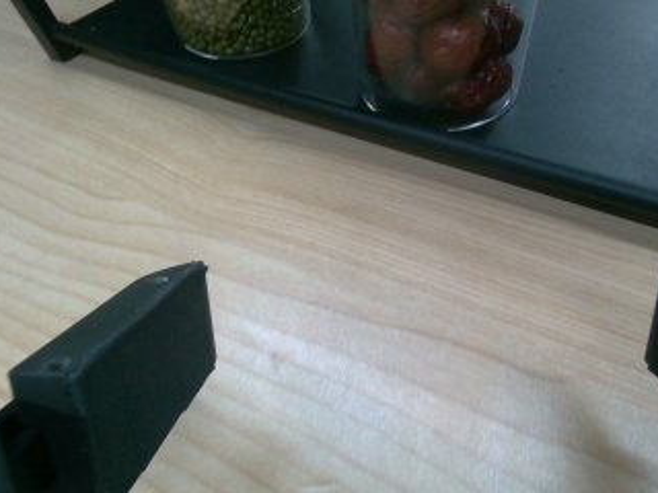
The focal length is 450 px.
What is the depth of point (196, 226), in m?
0.152
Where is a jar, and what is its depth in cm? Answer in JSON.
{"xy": [225, 27], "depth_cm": 19.1}
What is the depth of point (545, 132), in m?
0.166
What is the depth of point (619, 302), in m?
0.129
